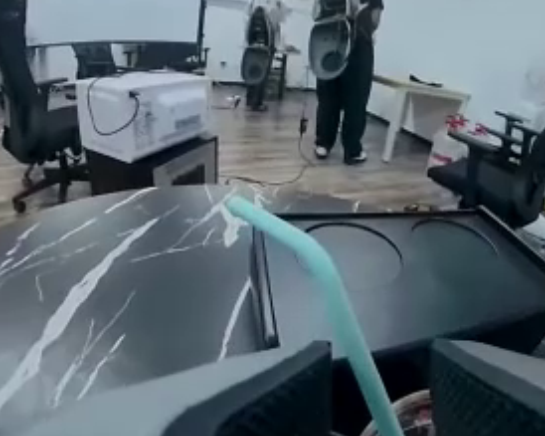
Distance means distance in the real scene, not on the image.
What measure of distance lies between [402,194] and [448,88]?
1704 mm

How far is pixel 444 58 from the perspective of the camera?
2695mm

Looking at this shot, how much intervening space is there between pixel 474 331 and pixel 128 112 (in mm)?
1064

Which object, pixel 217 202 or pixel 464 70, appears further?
pixel 464 70

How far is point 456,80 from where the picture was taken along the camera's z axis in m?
2.599

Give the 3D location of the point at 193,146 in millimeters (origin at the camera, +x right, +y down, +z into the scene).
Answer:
(-338, -295, 1295)

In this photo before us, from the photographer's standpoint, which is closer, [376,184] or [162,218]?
[162,218]

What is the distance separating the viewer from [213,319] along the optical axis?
0.262 meters

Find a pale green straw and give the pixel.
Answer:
(374, 413)

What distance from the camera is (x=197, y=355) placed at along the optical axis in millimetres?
233

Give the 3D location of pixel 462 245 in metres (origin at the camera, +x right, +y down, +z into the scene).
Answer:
(0.166, 0.028, 0.230)

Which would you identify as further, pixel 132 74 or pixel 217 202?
pixel 132 74

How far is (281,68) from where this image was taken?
458.1 centimetres

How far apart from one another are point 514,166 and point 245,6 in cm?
491.1

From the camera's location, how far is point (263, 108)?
396.7cm

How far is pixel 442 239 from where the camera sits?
0.781ft

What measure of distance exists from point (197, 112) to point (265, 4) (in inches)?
114.29

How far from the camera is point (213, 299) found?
0.914 ft
